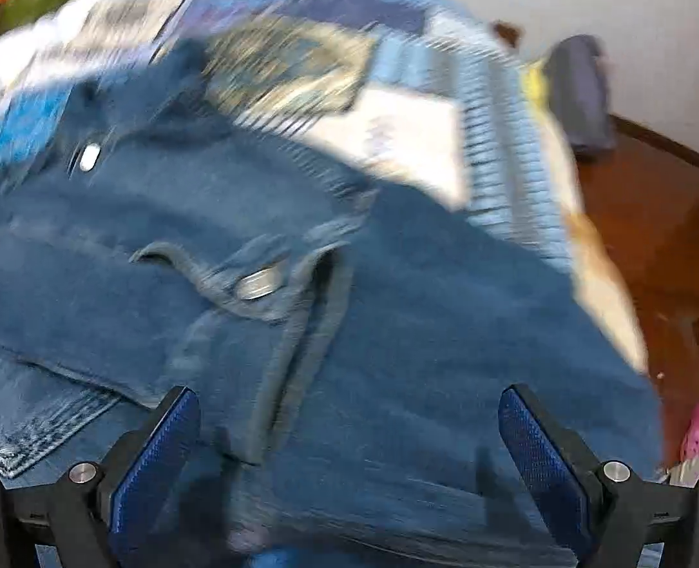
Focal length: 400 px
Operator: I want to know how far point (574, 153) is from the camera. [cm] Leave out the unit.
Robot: 120.3
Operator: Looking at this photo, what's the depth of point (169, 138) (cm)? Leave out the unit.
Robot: 28.0
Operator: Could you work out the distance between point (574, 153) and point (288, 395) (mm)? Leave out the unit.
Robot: 1437
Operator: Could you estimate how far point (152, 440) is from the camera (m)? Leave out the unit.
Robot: 0.080
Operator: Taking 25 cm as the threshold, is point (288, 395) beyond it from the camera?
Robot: Nope.
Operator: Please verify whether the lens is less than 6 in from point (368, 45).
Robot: Nope.
